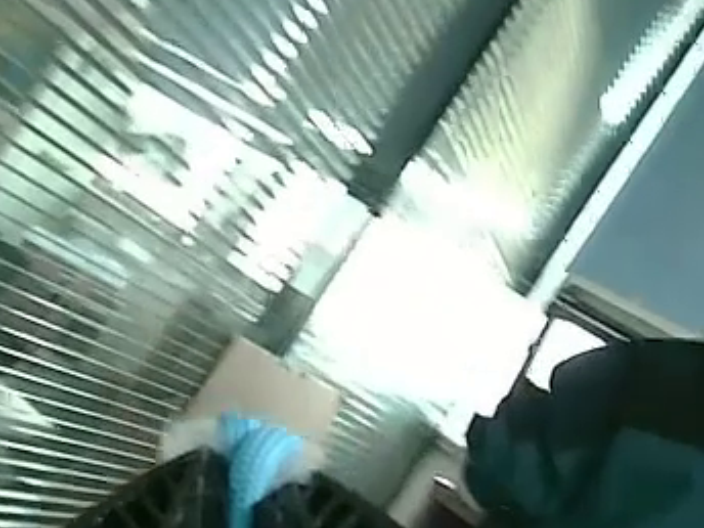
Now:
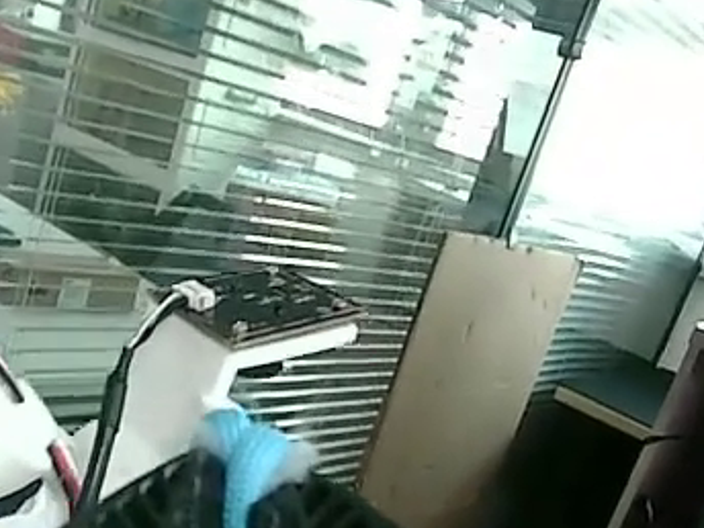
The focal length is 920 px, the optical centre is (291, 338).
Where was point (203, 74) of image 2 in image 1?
[25, 121]
